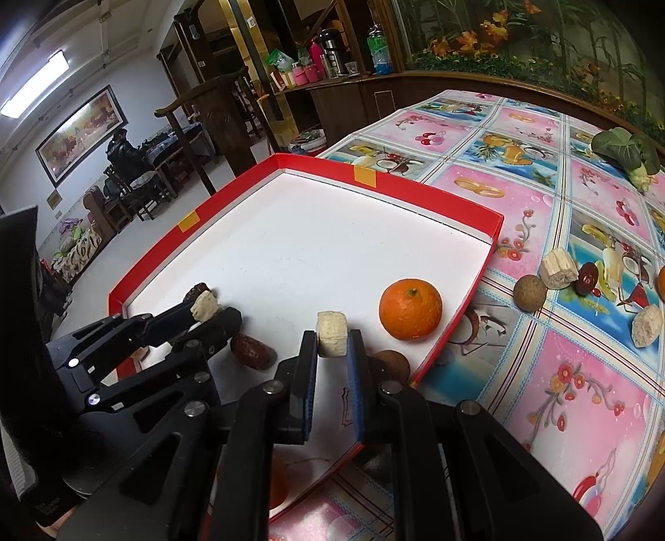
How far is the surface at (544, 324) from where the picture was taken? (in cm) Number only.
11.3
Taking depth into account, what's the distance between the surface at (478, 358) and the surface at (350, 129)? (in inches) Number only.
62.3
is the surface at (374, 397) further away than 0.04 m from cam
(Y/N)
Y.
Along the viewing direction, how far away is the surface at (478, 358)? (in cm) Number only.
11.8
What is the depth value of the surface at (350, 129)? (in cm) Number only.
139.3
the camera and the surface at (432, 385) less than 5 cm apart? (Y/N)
N.
